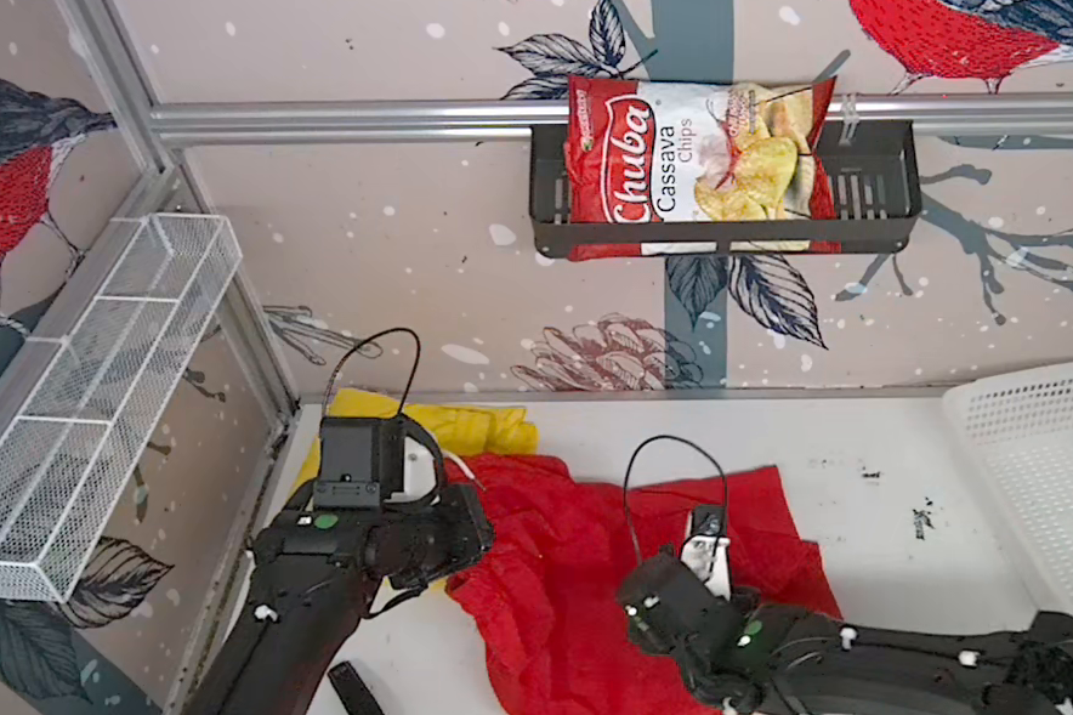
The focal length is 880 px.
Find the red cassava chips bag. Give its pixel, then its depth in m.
(639, 149), 0.908 m
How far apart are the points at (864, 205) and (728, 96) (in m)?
0.196
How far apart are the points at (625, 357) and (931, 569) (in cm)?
50.6
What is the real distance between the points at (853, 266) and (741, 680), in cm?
69.0
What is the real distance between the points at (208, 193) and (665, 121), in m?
0.565
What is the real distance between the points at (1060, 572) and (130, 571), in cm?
104.8
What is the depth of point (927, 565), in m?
1.077
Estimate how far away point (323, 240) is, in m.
1.104
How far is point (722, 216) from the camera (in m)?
0.910
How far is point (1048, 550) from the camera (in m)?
1.079
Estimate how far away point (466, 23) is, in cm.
91.8
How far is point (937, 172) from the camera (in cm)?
105.6
